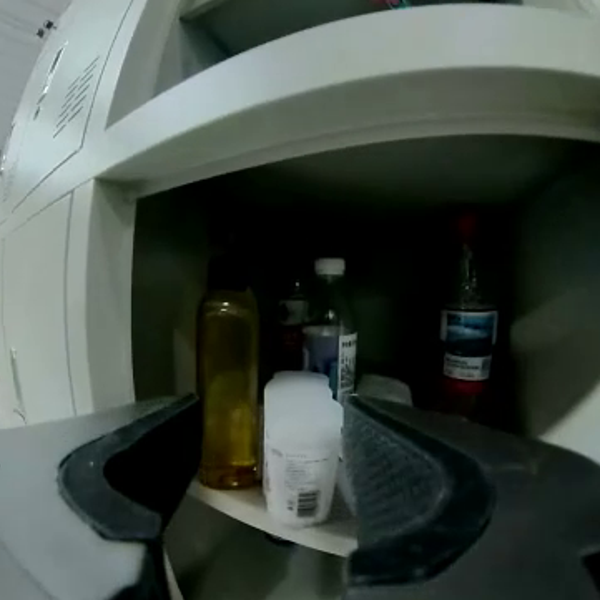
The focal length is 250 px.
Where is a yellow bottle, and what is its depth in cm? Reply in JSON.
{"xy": [228, 386], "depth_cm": 15.5}
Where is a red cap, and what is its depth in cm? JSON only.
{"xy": [466, 226], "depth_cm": 22.8}
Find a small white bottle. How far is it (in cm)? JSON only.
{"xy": [303, 452], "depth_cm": 11.0}
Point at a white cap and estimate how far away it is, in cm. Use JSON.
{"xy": [329, 266], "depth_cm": 24.6}
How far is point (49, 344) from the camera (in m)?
0.150
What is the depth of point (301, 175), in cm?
20.6
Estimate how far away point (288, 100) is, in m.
0.070
